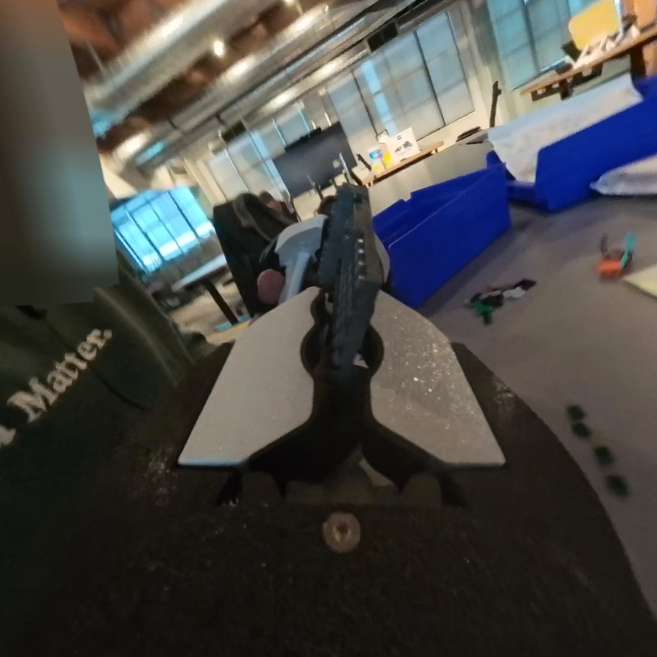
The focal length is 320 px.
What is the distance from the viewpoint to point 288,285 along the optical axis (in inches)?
7.07

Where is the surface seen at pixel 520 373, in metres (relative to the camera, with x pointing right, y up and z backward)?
(0.161, -0.036, -0.259)

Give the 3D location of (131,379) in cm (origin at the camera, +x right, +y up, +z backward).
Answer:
(-14.1, -3.6, -23.7)

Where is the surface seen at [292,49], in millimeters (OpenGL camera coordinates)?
(-518, 4086, -4406)

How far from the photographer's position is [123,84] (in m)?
3.16

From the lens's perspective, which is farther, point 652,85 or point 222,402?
point 652,85

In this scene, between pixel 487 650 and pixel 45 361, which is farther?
pixel 45 361

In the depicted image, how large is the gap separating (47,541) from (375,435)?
0.539 ft

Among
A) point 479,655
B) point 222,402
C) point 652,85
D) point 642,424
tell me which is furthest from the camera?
point 652,85

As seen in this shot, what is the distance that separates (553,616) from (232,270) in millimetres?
1408

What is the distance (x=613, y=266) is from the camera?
296mm

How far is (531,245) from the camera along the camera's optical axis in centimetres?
42.9

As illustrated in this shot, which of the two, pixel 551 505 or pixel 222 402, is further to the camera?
pixel 222 402

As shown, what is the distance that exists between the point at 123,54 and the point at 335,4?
9.684ft

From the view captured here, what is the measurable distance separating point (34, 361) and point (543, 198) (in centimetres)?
63.7

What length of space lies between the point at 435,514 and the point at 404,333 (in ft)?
0.18

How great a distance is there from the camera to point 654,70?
9.107 feet

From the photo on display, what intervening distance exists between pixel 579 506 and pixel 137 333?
0.947ft

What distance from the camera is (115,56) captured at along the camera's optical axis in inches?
130.68

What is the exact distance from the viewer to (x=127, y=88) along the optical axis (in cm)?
323.5

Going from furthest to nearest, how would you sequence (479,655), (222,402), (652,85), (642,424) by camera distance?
1. (652,85)
2. (642,424)
3. (222,402)
4. (479,655)

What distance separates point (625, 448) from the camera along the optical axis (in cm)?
17.9

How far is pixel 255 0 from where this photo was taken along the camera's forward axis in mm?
2884
